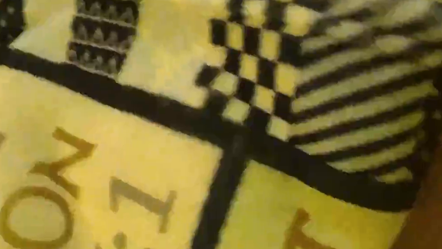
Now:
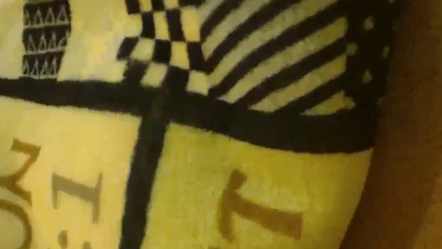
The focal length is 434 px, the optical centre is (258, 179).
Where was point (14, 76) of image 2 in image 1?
[57, 60]
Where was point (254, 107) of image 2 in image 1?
[333, 164]
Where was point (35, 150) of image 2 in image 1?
[86, 146]
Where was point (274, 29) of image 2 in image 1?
[367, 110]
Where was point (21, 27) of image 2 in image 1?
[72, 13]
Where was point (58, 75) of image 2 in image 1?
[117, 76]
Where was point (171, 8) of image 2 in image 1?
[267, 58]
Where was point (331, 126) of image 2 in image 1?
[390, 191]
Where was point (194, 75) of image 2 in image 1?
[275, 120]
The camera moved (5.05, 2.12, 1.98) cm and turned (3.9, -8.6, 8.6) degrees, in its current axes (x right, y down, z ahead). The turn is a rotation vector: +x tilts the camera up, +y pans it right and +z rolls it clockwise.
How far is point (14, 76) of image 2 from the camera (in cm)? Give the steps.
Same point in image 1: (57, 60)
Lens distortion: too large to triangulate
Depth by eye ≈ 21.7 cm
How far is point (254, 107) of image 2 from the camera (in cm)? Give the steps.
Same point in image 1: (333, 164)
Lens distortion: small
Corrected for the turn = (333, 164) rotated by (-3.9, 8.6, -8.6) degrees = (401, 177)
Disparity in x = 401 - 254 = 147 px
Pixels from centre = 401 - 258 = 143 px
Depth = (focal length * move right - pixels from centre * move ahead) / disparity = (434 * 5.05 - 143 * 1.98) / 147 = (2191.7 - 283.14) / 147 = 1908.56 / 147 = 13.0 cm
